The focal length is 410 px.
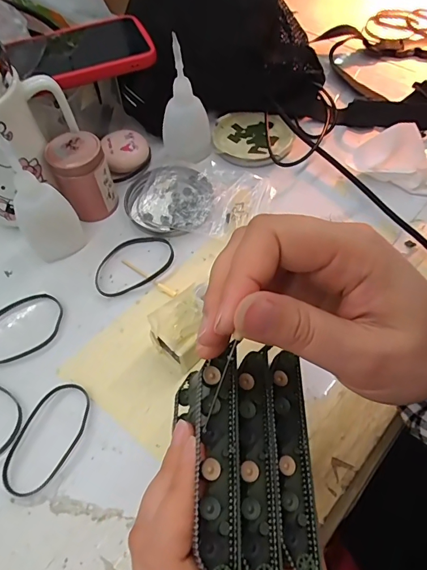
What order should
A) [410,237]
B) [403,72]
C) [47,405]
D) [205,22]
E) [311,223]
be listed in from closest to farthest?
[311,223] → [47,405] → [410,237] → [205,22] → [403,72]

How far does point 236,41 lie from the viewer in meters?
0.383

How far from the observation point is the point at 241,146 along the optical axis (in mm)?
420

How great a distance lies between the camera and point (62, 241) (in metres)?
0.334

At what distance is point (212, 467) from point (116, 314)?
18.5 centimetres

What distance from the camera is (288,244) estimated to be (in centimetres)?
15.5

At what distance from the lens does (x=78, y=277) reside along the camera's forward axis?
340 mm

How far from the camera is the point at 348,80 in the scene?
0.464m

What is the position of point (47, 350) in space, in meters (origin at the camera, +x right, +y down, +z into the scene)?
(-0.124, 0.049, 0.308)

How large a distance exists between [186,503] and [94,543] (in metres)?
0.126

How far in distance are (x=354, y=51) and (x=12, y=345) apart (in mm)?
491

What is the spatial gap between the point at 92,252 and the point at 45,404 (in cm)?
13.2

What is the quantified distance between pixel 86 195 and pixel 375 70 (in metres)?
0.365

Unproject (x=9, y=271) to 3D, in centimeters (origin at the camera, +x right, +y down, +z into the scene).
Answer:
(-17.3, -1.1, 35.0)

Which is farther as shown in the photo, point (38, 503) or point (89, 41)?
point (89, 41)

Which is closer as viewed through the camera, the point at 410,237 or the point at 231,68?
the point at 410,237

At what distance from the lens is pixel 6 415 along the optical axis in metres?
0.283

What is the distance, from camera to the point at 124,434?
27.5 cm

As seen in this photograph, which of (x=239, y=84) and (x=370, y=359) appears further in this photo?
(x=239, y=84)

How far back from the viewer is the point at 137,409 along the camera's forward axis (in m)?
0.283

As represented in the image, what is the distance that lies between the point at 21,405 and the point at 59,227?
137 millimetres

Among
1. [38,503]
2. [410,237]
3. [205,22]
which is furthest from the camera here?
[205,22]

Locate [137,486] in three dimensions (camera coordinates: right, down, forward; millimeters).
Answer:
(-48, 126, 258)
